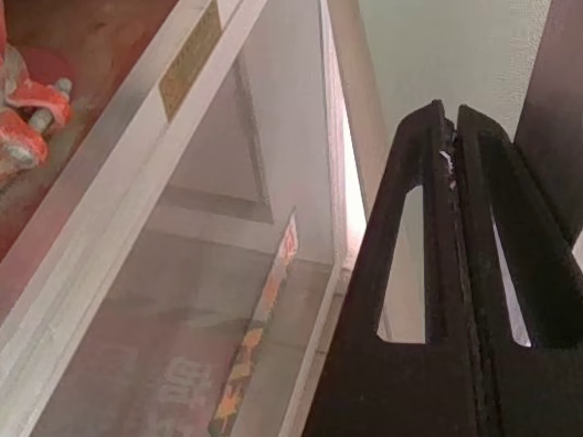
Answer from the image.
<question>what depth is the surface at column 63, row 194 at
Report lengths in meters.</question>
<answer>0.420 m</answer>
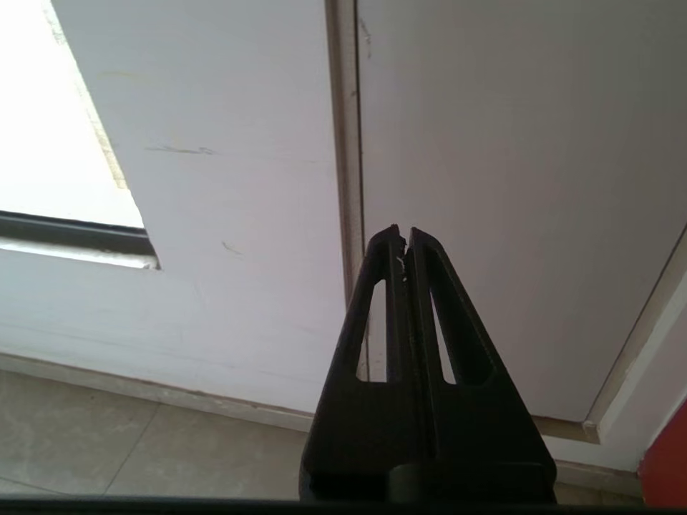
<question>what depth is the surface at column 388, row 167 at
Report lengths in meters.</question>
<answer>0.735 m</answer>
